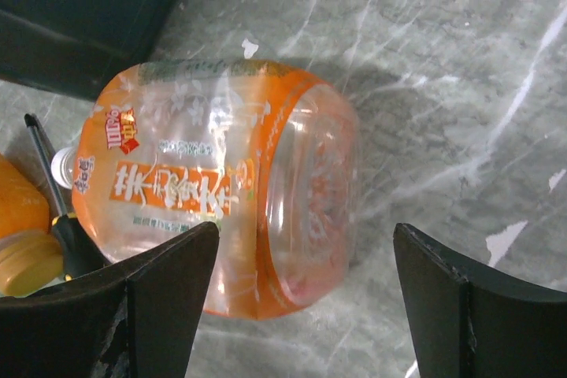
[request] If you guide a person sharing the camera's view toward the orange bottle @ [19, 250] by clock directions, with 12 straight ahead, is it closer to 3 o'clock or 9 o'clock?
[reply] 9 o'clock
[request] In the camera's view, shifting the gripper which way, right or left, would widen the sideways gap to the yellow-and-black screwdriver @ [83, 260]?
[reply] Right
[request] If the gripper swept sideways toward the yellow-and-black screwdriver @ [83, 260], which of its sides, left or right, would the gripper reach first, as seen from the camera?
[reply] Right
